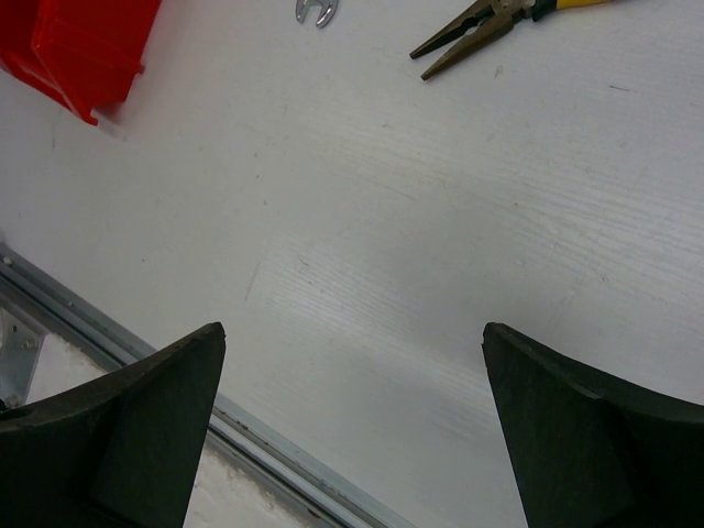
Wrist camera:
After a vertical flip of this frame, where would the yellow-handled pliers at column 495, row 17 appear: left or right? Format: JSON
Answer:
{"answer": "right"}
The yellow-handled pliers at column 495, row 17 lands on which side, right or left, if the image is flipped side-to-side? Format: JSON
Answer:
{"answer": "left"}
